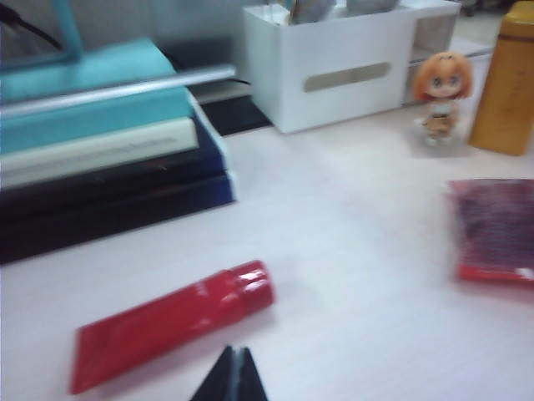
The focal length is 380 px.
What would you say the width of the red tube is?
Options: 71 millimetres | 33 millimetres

33 millimetres

